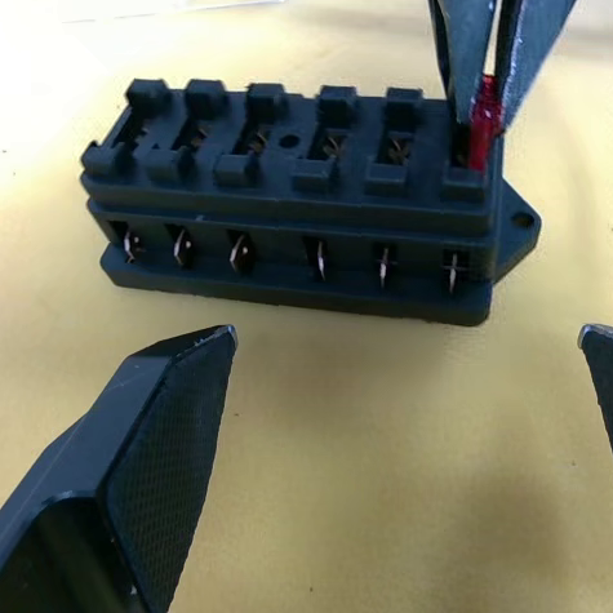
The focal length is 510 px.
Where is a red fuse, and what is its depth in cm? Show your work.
Position in the image: (480, 123)
Endpoints: (483, 171), (489, 75)
Span in pixels = sqrt((489 - 483)^2 + (171 - 75)^2) = 96 px
True span ≈ 1.9 cm
Distance from the camera = focal length * true span / span in pixels = 510 * 1.9 / 96 = 10.1 cm
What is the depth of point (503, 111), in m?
0.099
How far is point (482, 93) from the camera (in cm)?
9.7
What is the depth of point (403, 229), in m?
0.114
